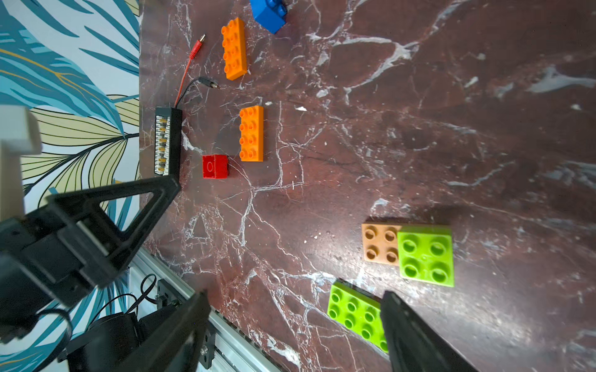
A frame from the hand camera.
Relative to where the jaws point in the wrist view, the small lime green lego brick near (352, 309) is 9.7 cm down.
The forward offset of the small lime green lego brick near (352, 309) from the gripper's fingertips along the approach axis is 6.3 cm.
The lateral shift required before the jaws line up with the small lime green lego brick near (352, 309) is 5.5 cm to the right.
